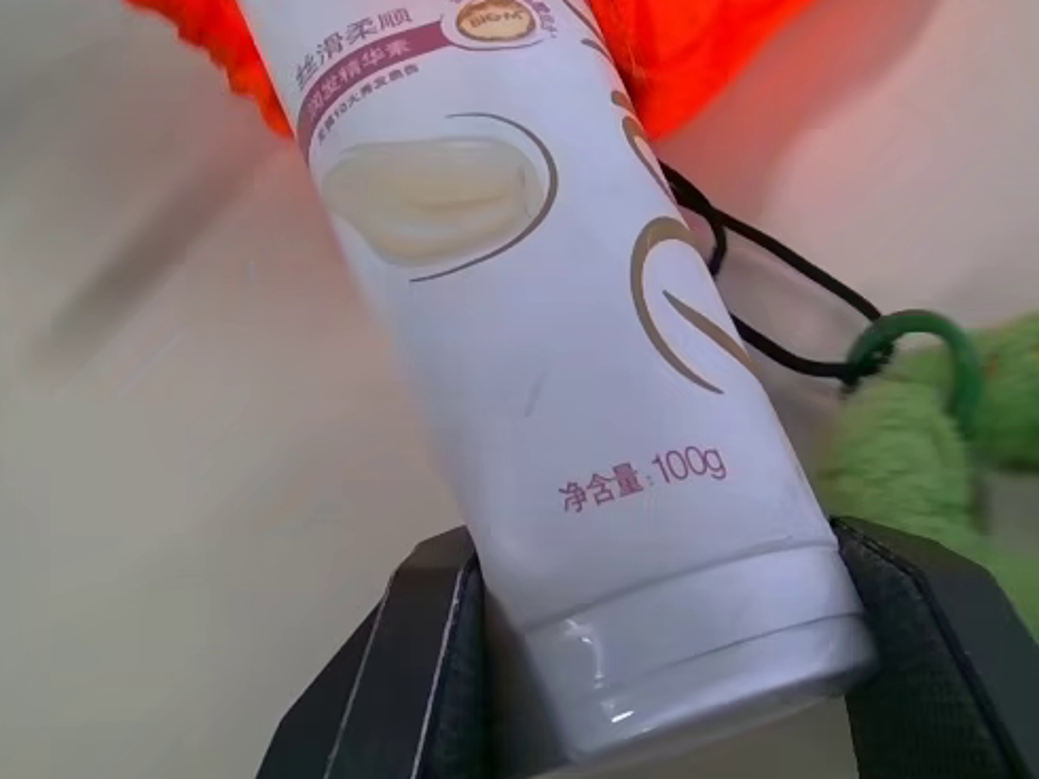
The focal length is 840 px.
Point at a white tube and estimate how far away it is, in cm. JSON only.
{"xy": [669, 587], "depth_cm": 7.6}
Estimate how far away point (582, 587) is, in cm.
7.8
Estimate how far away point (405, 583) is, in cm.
7.9
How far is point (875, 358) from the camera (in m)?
0.126
